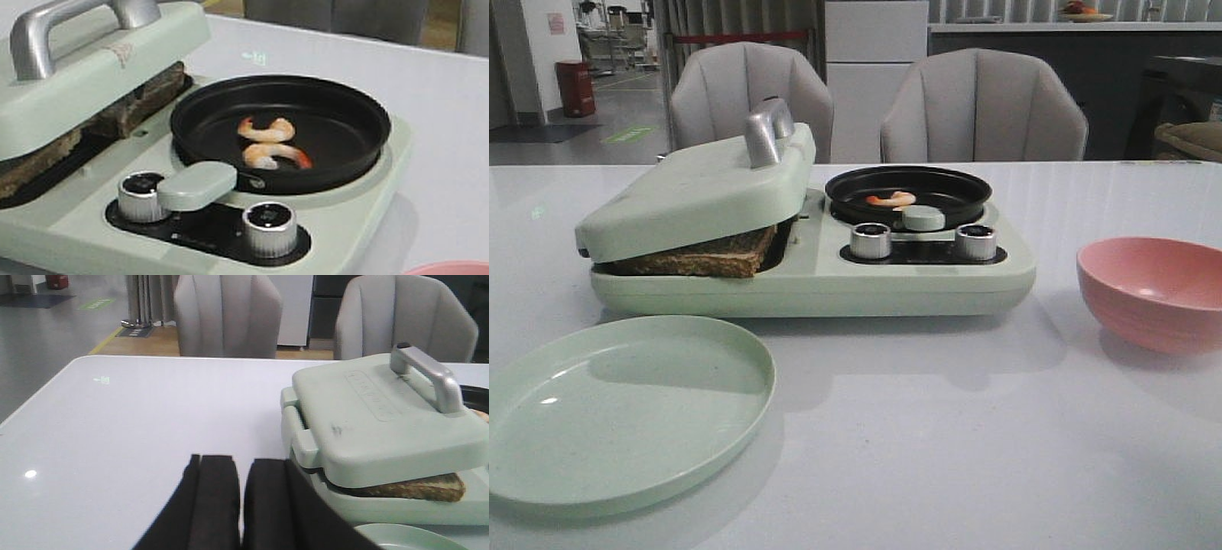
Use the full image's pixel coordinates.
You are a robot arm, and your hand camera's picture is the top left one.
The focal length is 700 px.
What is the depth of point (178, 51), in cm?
54.8
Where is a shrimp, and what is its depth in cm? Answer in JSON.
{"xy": [261, 158], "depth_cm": 49.1}
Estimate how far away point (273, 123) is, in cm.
54.4
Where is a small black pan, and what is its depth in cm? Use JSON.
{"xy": [348, 139], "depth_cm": 54.3}
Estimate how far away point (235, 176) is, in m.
0.423
